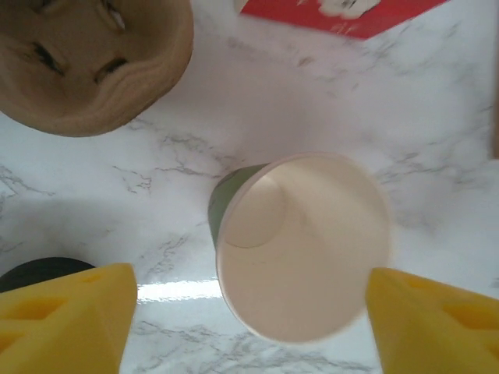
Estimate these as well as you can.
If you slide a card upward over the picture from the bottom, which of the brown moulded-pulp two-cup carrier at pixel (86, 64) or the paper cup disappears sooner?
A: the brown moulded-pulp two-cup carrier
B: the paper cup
B
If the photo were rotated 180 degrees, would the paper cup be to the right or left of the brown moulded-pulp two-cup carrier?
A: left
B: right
A
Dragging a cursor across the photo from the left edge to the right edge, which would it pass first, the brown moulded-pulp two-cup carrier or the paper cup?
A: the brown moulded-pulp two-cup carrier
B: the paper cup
A
